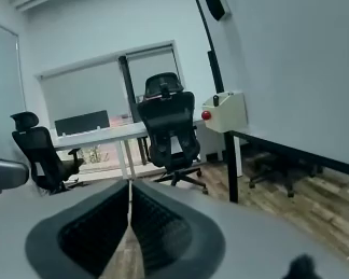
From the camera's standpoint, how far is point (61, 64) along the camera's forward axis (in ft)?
5.784

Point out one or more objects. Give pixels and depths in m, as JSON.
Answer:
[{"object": "tray", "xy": [228, 111], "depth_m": 0.492}]

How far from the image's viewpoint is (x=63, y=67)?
5.860ft

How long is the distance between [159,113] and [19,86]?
1.902m

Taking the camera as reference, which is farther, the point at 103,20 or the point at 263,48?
the point at 103,20

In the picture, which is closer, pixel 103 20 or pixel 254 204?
pixel 254 204

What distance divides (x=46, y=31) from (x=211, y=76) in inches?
102.59

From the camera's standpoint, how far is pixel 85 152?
8.607ft

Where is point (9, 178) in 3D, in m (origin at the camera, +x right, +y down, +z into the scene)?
(-0.151, 0.048, 0.108)

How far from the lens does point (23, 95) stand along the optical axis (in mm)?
1487

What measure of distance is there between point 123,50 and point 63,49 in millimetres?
924

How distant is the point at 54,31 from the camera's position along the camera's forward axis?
159.8 centimetres

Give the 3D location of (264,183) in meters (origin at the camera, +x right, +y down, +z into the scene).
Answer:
(0.902, 0.458, 1.642)

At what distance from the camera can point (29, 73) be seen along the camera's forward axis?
1.592 metres

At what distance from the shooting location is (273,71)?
353 millimetres

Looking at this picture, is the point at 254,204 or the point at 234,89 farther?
the point at 254,204

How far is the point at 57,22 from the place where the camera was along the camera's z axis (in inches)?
61.71

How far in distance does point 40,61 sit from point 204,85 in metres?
2.502
